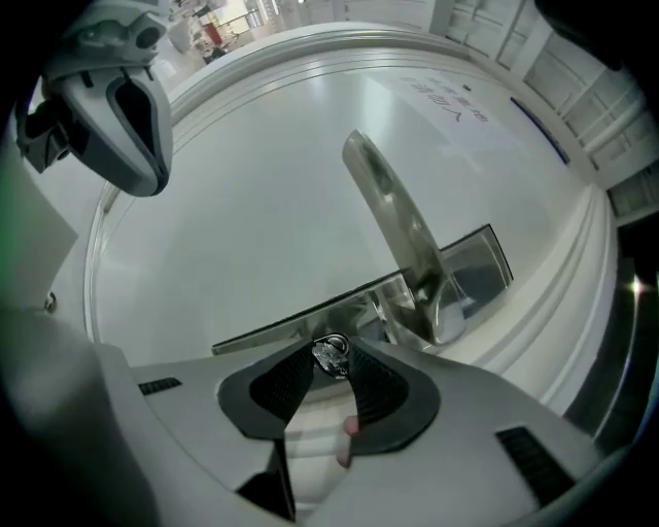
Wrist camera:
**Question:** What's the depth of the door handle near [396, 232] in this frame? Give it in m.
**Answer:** Somewhere near 0.072 m.

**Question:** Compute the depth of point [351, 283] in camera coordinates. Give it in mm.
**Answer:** Roughly 133 mm from the viewpoint.

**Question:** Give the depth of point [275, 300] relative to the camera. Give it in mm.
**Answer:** 137 mm, roughly.

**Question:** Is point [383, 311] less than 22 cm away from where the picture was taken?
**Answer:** Yes.

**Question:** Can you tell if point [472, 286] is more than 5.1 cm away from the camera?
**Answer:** Yes.

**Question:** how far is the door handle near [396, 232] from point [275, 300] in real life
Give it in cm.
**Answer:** I'd say 11.8 cm.

